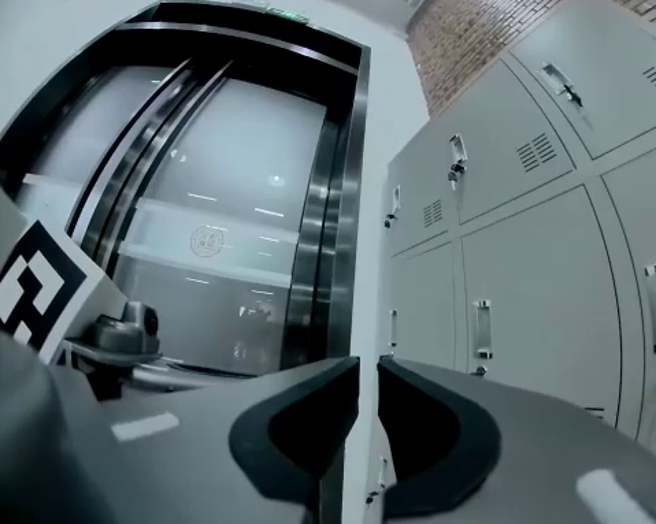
What's the range from the camera to the lockers seen at (x=549, y=266)? Use cm. 20.0 cm.
I need the actual distance from the spot at pixel (x=478, y=352) to the lockers seen at (x=549, y=266), not the on-screen one. Use cm. 19.6 cm.
How far is the spot at pixel (x=188, y=338) away from the spot at pixel (x=386, y=319)? Use cm. 67.9 cm.
Compared to the spot at pixel (x=488, y=339), how much farther from the lens is the spot at pixel (x=315, y=110)? Use cm. 84.5 cm.
how far apart the spot at pixel (x=488, y=339) and the spot at pixel (x=389, y=348)
Use cm. 31.9 cm.
I'd like the distance from the camera to the spot at pixel (x=389, y=348). Use cm. 56.2 cm.
What is the distance between the camera and the spot at pixel (x=386, y=319)? Use cm. 60.6 cm.
